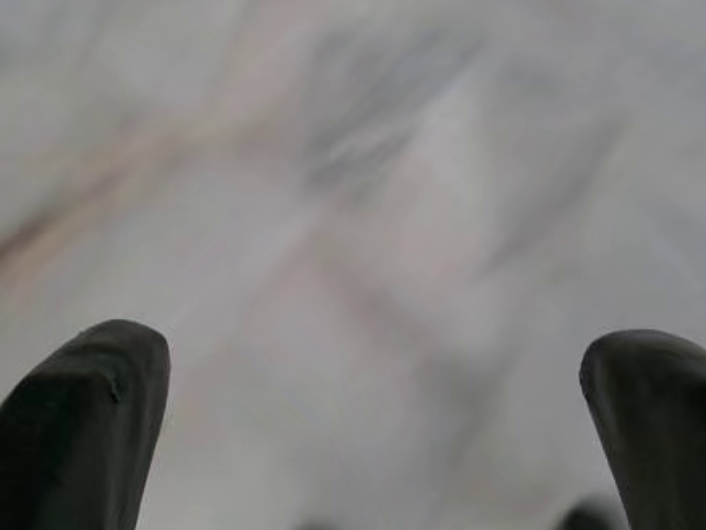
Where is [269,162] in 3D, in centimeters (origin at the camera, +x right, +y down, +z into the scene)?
(-9.9, -11.9, 77.7)

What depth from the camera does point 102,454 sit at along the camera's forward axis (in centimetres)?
7.0

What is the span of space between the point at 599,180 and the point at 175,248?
53.2 centimetres

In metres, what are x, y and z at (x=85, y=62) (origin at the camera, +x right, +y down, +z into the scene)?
(-0.325, -0.244, 0.801)

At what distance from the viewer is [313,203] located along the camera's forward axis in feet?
2.52

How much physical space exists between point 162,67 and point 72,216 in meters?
0.21

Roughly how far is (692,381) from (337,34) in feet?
2.59

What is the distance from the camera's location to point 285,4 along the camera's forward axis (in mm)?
812

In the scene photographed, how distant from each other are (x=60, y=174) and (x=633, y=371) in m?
0.81

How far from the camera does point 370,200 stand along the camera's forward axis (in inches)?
30.54

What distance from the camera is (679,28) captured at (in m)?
0.88

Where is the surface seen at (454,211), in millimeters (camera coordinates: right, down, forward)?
(120, -63, 795)

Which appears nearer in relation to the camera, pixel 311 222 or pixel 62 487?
pixel 62 487

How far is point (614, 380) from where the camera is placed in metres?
0.09

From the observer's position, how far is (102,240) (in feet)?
2.54

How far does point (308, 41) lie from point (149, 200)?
0.27m

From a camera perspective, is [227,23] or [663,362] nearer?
[663,362]

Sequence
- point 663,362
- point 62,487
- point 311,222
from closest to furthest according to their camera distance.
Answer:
point 62,487 < point 663,362 < point 311,222

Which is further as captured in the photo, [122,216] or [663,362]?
[122,216]

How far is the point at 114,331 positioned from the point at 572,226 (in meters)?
0.80

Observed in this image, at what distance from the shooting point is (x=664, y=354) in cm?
8.7

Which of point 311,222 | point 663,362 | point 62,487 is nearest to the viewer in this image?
point 62,487

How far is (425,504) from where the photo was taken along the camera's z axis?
2.293ft
